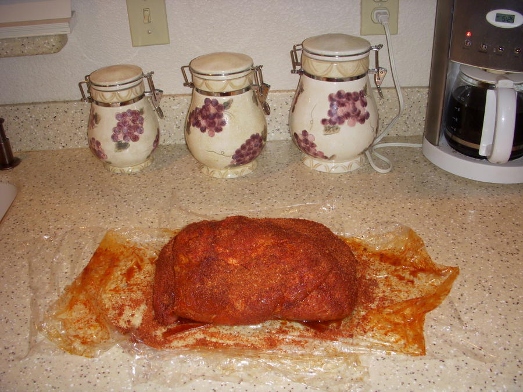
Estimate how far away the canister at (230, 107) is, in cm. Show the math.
Opposite edges: (225, 51), (225, 178)
True size ~ 22.1 cm
Size in the image = 178 - 51 = 127 px
Focal length ~ 570 px
Depth = focal length * true size / size in the image = 570 * 22.1 / 127 = 99.2 cm
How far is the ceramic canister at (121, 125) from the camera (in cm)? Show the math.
Opposite edges: (122, 64), (122, 172)
True size ~ 19.5 cm
Size in the image = 172 - 64 = 108 px
Depth = focal length * true size / size in the image = 570 * 19.5 / 108 = 102.9 cm
